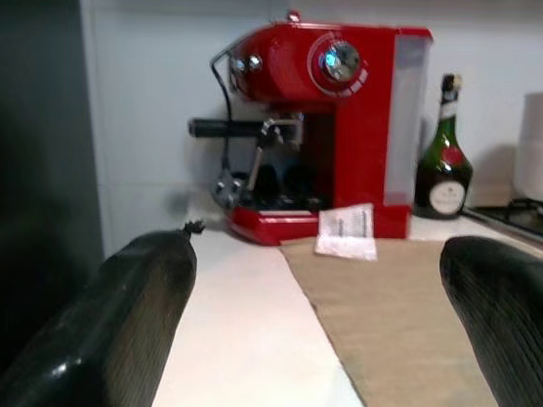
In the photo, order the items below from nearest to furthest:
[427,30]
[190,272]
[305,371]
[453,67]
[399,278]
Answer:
[190,272] < [305,371] < [399,278] < [427,30] < [453,67]

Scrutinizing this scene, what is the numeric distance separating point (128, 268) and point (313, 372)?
0.695 feet

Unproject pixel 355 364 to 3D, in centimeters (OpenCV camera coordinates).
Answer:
(5.6, 10.7, 26.0)

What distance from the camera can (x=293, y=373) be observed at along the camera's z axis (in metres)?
0.252

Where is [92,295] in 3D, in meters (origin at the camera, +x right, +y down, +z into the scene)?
(-0.029, 0.015, 0.066)

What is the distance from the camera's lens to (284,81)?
47.1 centimetres

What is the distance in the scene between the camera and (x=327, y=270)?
16.69 inches

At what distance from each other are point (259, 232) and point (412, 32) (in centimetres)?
31.0

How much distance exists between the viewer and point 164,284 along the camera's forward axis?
8.0cm

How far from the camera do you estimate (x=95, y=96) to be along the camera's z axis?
656 millimetres

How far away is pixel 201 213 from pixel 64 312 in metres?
0.608

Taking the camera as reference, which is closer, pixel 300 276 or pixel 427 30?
pixel 300 276

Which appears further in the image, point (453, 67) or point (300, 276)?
point (453, 67)

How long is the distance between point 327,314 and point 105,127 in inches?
20.22

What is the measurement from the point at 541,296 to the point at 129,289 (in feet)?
0.225

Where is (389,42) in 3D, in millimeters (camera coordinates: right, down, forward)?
(142, -194, 473)

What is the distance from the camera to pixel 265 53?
1.536 ft

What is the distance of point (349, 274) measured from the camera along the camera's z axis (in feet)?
1.352

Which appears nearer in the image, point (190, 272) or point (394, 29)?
point (190, 272)

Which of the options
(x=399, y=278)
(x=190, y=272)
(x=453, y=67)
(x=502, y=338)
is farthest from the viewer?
(x=453, y=67)

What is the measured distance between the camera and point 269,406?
0.224 metres

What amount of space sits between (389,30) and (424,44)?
2.10 inches

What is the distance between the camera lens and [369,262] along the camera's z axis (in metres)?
0.446
